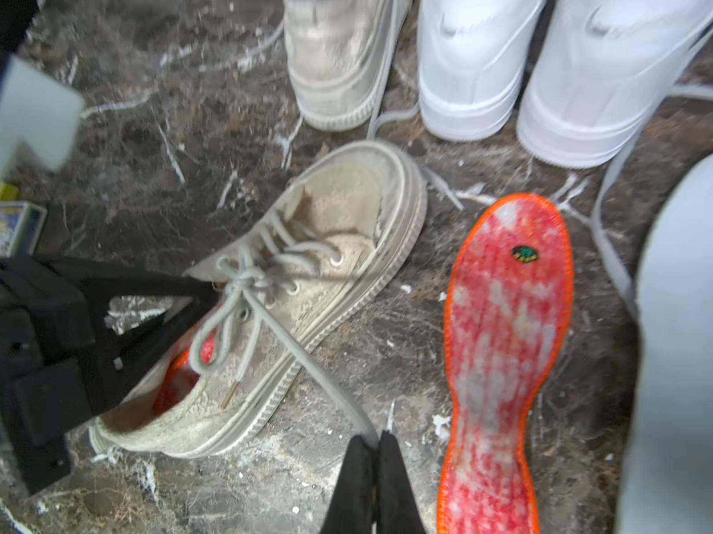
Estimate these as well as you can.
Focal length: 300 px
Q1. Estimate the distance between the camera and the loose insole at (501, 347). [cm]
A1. 17.9

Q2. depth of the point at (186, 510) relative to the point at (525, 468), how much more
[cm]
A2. 6.0

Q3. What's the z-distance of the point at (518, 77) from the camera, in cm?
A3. 20.2

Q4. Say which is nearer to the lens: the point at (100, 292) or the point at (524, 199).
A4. point at (100, 292)

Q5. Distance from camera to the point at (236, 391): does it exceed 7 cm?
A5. Yes.

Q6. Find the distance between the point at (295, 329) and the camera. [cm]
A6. 19.5

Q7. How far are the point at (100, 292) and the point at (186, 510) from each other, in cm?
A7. 18.4

